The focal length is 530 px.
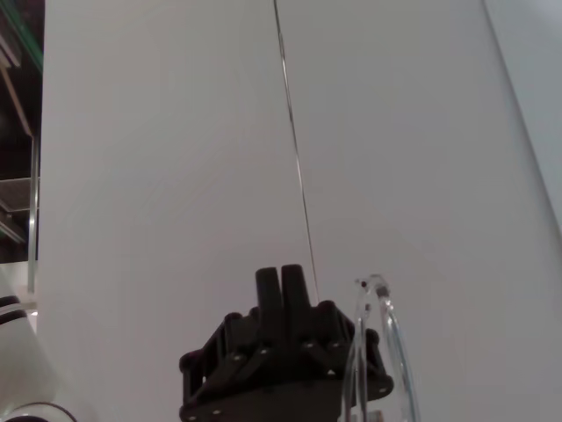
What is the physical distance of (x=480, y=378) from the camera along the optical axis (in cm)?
72.1

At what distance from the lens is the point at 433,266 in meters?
0.76

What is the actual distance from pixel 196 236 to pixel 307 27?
368 mm

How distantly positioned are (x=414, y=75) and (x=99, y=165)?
49.2 cm

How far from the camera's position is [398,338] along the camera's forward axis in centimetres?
72.9

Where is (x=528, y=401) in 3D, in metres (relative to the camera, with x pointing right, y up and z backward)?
(0.321, -0.251, -0.714)

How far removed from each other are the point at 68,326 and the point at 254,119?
1.293 feet

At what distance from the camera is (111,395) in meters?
0.70

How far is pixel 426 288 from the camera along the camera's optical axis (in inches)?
29.59

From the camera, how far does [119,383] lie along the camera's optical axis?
2.313 feet

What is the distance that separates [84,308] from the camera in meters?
0.73

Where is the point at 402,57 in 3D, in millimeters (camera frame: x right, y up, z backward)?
(179, 239, -825)

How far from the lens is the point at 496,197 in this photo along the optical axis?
78.1 centimetres

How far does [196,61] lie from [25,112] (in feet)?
7.59

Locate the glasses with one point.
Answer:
(394,331)
